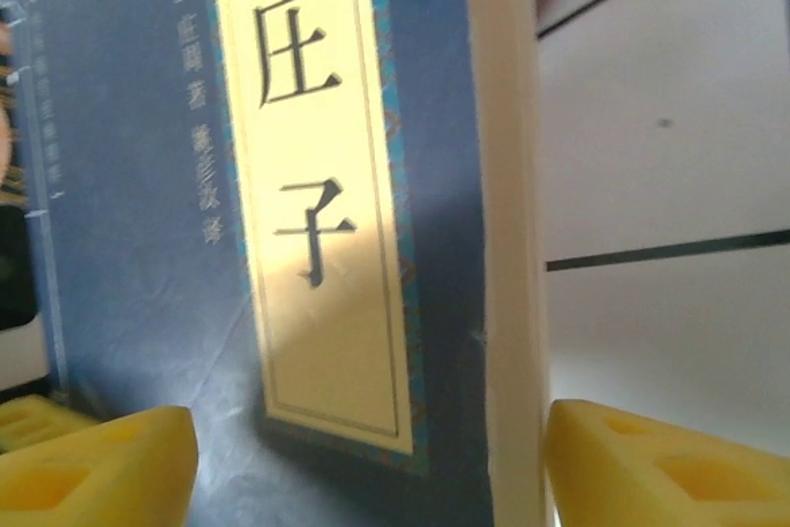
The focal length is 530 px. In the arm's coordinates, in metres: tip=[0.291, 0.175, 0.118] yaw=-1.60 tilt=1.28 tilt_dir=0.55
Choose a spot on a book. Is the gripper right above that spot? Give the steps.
Book: at (267, 124)
Going straight down, the gripper lands at: (370, 431)
Error right in the picture ~ 0.019 m (as if seen from straight overhead; perspective puts the point's pixel left of the landing spot)
Error up in the picture ~ 0.045 m
Picture right, in the arm's axes = (cos(yaw), sin(yaw)) = (cos(-1.60), sin(-1.60)) = (-0.029, -1.000)
Picture up, in the arm's axes = (-sin(yaw), cos(yaw)) = (1.000, -0.029)
Move = error right * picture right + error up * picture up = 0.019 * (-0.029, -1.000) + 0.045 * (1.000, -0.029) = (0.044, -0.020) m
Goal = tip + move = (0.291, 0.175) + (0.044, -0.020) = (0.335, 0.155) m
Length of the move = sqrt(0.044**2 + (-0.020)**2) = 0.048 m
Lined up (within 0.02 m)? 0.048 >= 0.02, so no
